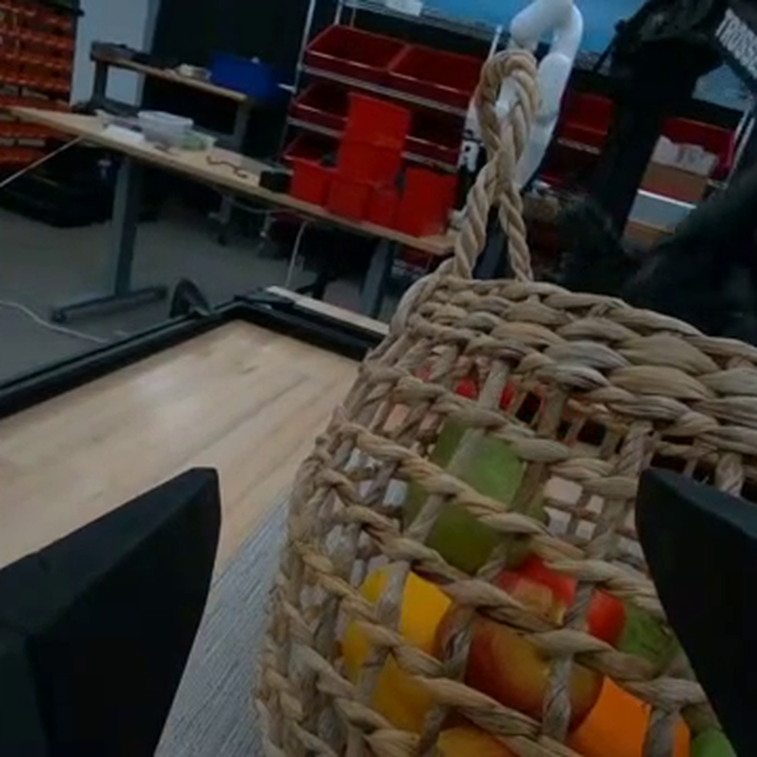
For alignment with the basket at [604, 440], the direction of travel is right.
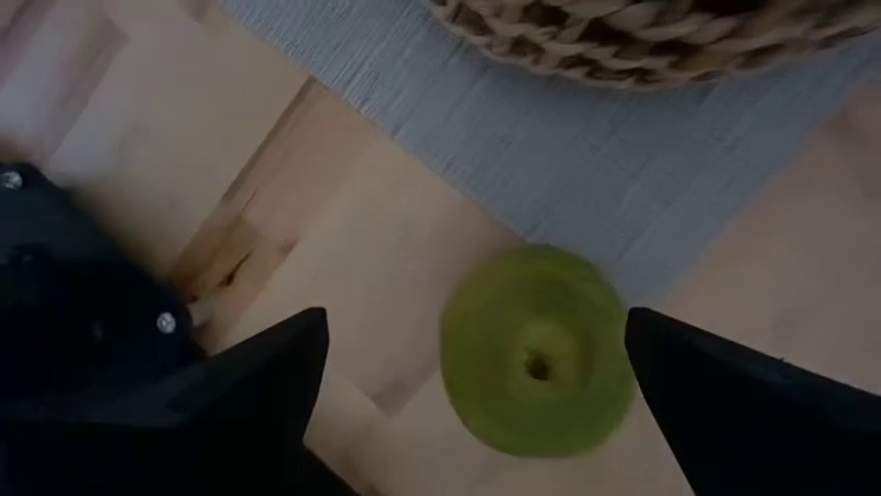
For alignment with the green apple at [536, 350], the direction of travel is right.
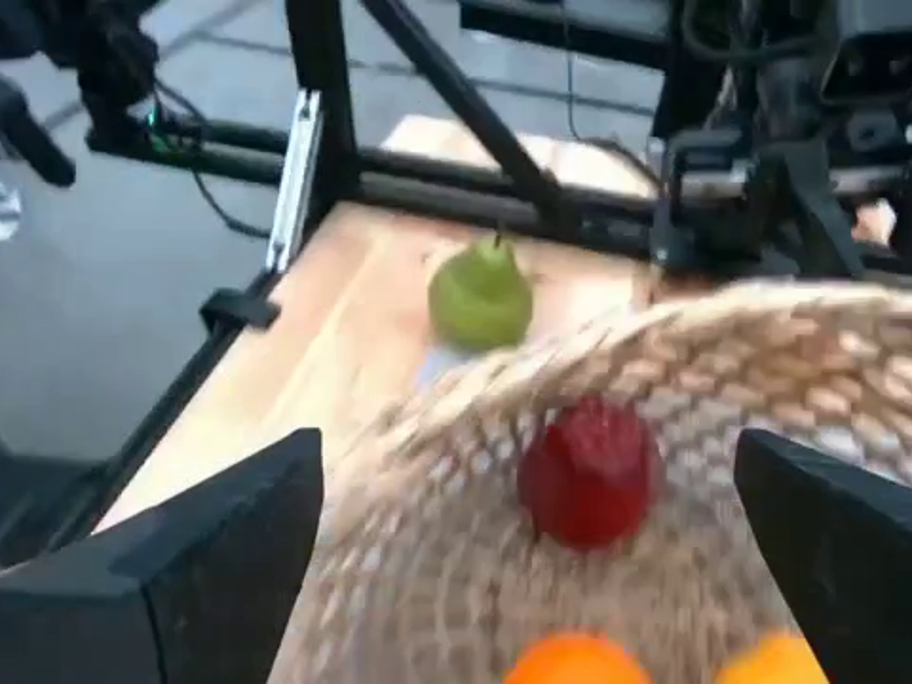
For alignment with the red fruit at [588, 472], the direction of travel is right.
